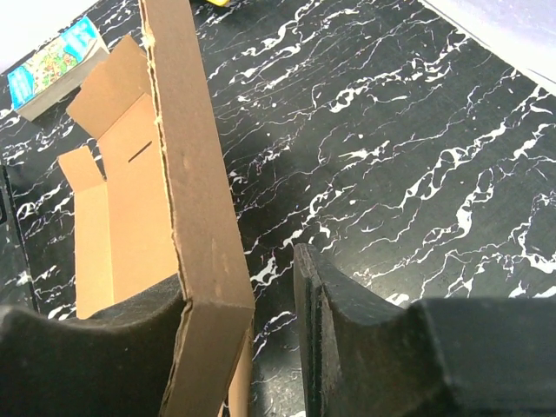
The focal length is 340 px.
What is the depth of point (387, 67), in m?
0.46
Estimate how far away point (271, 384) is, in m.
0.37
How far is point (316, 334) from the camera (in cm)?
9.2
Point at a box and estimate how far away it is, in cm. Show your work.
Position in the image: (56, 69)
Endpoints: (12, 102), (101, 36)
Size in the image = √((101 - 12)² + (102 - 36)²) = 111 px
True size ≈ 20.4 cm
Distance from the camera = focal length × true size / size in the image = 340 × 20.4 / 111 = 62.5 cm
